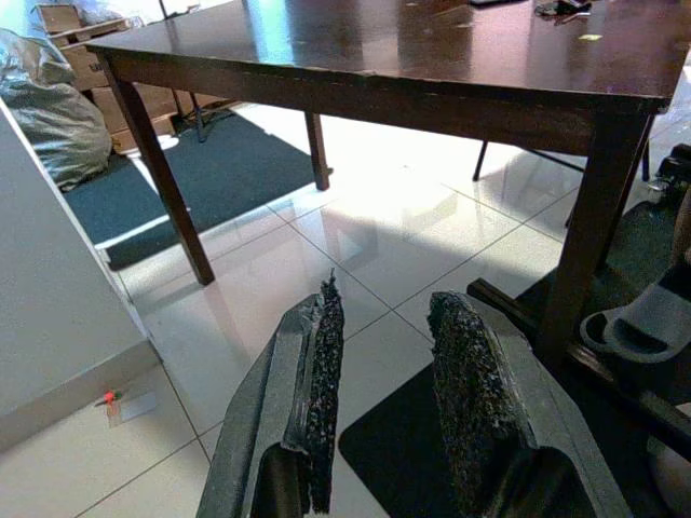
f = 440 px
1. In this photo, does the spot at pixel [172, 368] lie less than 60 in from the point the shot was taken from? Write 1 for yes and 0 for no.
1
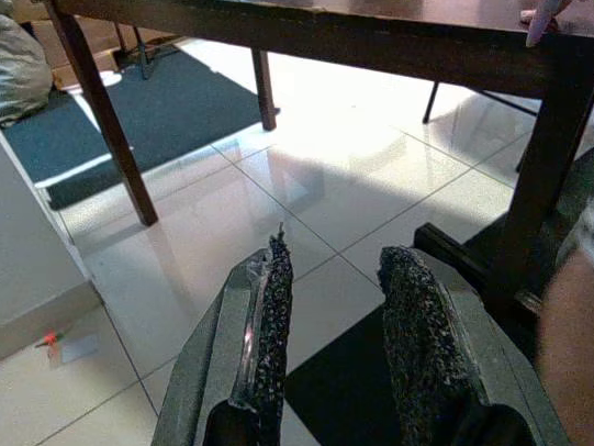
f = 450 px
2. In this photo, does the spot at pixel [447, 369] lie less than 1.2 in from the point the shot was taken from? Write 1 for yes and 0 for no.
0
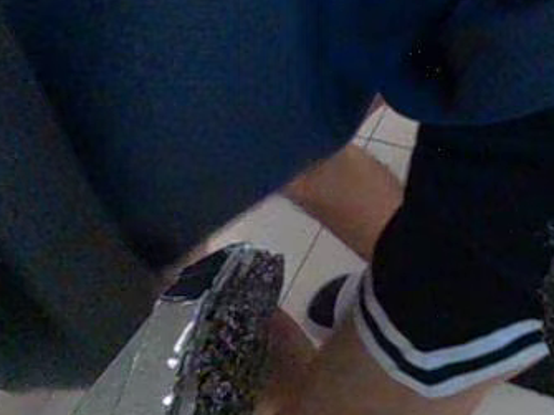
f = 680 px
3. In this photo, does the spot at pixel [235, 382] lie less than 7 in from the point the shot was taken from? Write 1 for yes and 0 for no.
1
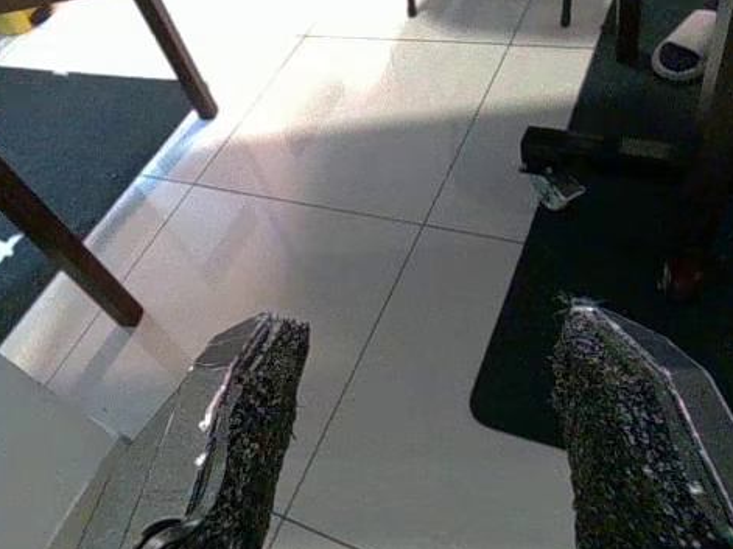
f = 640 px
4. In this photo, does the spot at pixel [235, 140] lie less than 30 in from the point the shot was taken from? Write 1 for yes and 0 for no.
0
